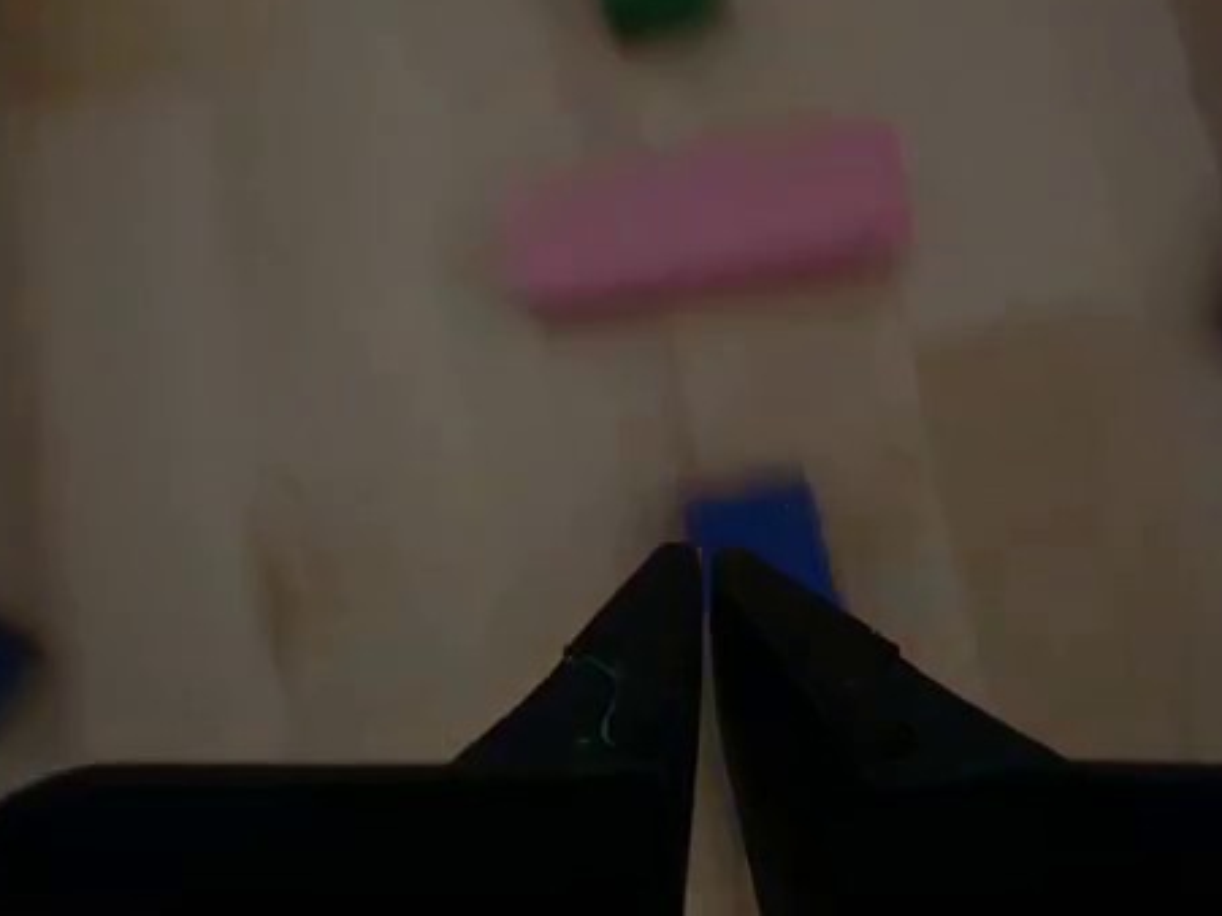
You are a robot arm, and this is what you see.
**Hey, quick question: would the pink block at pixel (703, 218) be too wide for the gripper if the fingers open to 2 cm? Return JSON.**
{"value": true}

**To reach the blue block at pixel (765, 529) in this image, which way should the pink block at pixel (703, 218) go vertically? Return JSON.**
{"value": "down"}

